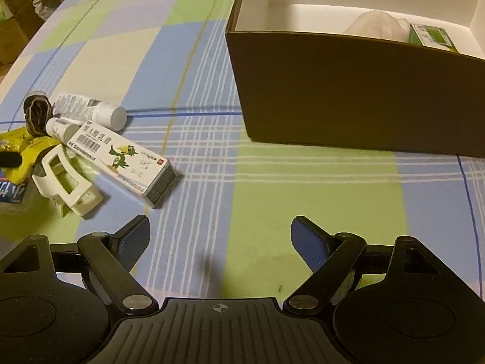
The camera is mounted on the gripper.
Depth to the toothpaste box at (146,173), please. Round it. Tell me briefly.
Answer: It's roughly 23 cm from the lens.
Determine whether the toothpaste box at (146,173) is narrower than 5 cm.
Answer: Yep.
